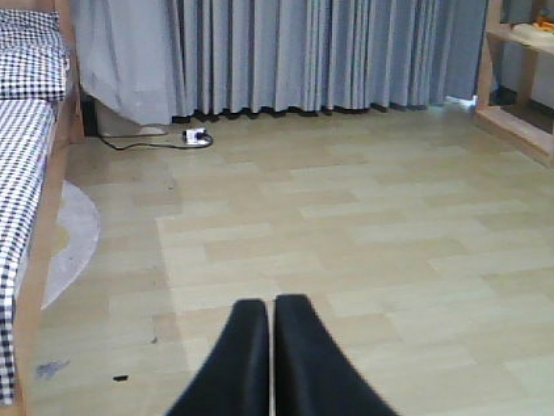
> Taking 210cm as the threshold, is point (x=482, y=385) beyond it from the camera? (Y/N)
N
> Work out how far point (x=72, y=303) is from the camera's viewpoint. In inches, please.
70.6in
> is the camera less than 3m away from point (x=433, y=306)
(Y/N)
Y
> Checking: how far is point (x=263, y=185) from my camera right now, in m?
2.561m
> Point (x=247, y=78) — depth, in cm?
327.4cm
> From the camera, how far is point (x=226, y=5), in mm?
3100mm
